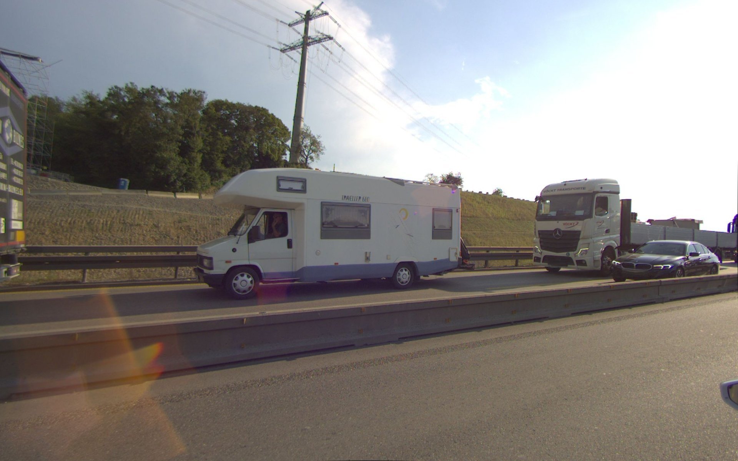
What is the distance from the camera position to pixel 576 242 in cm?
1419

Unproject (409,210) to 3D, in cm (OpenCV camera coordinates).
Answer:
(100, -58, 995)

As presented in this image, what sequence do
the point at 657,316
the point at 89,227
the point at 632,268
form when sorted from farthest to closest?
the point at 89,227 → the point at 632,268 → the point at 657,316

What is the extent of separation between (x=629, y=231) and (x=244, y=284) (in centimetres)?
1536

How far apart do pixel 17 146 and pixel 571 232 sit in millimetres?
16267

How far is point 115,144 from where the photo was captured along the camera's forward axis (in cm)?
7592

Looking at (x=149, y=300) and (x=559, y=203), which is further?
(x=559, y=203)

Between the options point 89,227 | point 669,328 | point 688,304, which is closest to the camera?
point 669,328

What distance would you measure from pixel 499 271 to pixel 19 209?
13.5 m

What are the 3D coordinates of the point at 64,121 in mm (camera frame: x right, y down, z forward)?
(-64086, -22299, 78967)

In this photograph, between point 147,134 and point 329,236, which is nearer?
point 329,236

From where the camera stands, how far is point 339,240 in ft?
29.1

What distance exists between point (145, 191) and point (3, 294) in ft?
209

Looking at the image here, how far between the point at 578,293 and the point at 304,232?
5847mm

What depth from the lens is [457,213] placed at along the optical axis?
35.8ft

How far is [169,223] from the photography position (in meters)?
58.7

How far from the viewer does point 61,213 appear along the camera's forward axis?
171 ft

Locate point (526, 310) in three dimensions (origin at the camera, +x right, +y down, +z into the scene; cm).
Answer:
(272, 130, 667)

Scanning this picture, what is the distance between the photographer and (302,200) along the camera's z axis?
330 inches

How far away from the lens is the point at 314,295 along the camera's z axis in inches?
332

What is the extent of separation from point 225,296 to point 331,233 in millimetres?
2633

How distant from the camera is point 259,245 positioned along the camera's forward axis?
8.08 meters

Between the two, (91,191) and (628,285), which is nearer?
(628,285)
